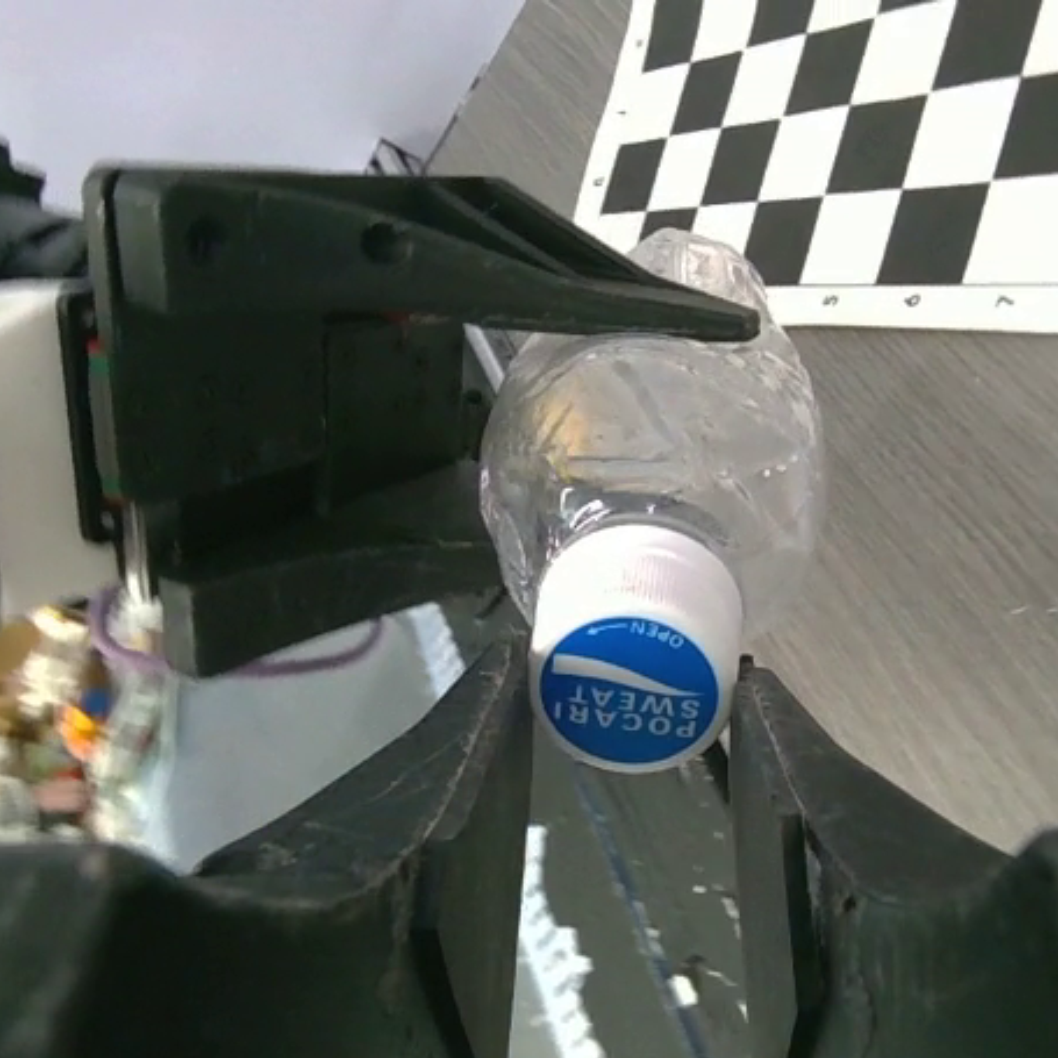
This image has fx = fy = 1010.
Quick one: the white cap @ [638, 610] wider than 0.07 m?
No.
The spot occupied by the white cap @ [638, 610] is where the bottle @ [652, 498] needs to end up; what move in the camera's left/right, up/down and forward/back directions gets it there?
Left 0.002 m, then down 0.017 m, then back 0.031 m.
